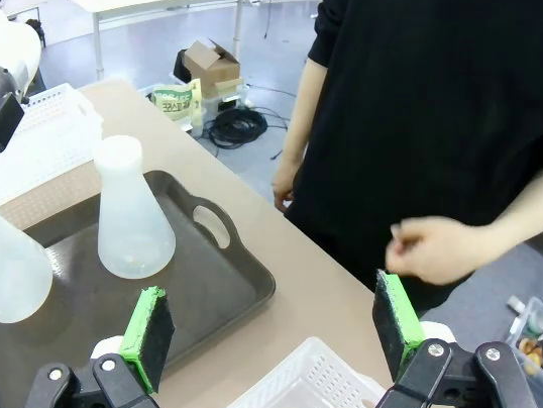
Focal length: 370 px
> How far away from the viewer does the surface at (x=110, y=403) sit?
78 mm.
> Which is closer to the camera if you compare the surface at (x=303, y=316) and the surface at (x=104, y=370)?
The surface at (x=104, y=370).
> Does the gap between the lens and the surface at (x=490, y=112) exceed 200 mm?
Yep.
